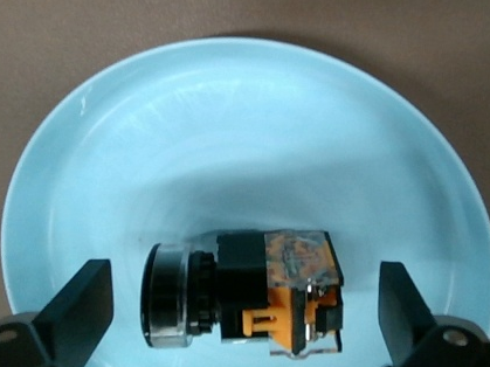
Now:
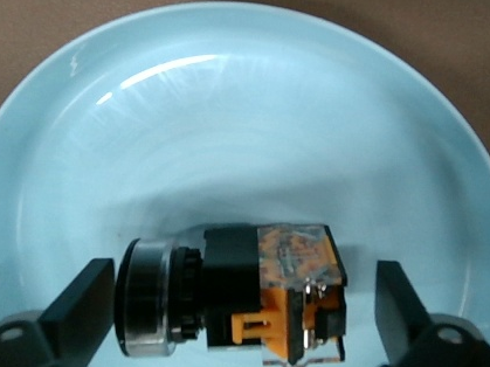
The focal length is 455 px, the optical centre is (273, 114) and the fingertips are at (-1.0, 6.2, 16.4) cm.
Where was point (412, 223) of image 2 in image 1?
[401, 226]
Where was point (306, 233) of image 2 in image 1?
[308, 238]
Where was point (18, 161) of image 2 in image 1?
[50, 176]
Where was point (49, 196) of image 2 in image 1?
[78, 206]
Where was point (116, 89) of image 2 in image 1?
[138, 110]
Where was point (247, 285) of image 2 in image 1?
[256, 284]
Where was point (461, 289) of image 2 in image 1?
[447, 285]
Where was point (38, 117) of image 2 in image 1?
[68, 136]
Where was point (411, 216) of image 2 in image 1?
[399, 220]
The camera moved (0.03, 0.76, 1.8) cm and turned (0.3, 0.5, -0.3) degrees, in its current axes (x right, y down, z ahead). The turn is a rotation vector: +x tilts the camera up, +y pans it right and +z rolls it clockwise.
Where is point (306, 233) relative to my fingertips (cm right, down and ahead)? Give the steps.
Same point in image 1: (308, 238)
Lens distortion: small
Corrected for the turn = (308, 238) rotated by (-0.3, -0.5, 0.3) degrees = (303, 241)
Shift in y = 241 − 233 = 8 px, too small to triangulate
Depth ≈ 14.9 cm
Right of the camera = (x − centre x) × depth ÷ focal length = (306 − 273) × 14.9 ÷ 455 = 1.1 cm
Down from the camera = (y − centre y) × depth ÷ focal length = (233 − 114) × 14.9 ÷ 455 = 3.9 cm
From the fingertips = (right, down, depth) − fingertips = (1.1, 3.9, 14.9) − (-1.0, 6.2, 16.4) = (2.1, -2.3, -1.5) cm
Would the fingertips close on that exact spot? no
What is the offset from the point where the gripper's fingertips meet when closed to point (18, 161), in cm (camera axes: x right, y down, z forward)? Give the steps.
Same point in image 1: (50, 176)
Lens distortion: small
Corrected for the turn = (50, 176) rotated by (-0.3, -0.5, 0.3) degrees = (45, 178)
Shift in x = 45 − 18 = 27 px
Pixels from centre = 45 − 273 = -228 px
Depth = (focal length × move right − pixels from centre × move ahead) ÷ shift = (455 × 0.03 − (-228) × 1.8) ÷ 27 = (13.65 − (-410.4)) ÷ 27 = 424.05 ÷ 27 = 15.7 cm
Right of the camera = (x − centre x) × depth ÷ focal length = (18 − 273) × 15.7 ÷ 455 = -8.8 cm
Down from the camera = (y − centre y) × depth ÷ focal length = (161 − 114) × 15.7 ÷ 455 = 1.6 cm
From the fingertips = (right, down, depth) − fingertips = (-8.8, 1.6, 15.7) − (-1.0, 6.2, 16.4) = (-7.8, -4.6, -0.7) cm
Would the fingertips close on that exact spot? no
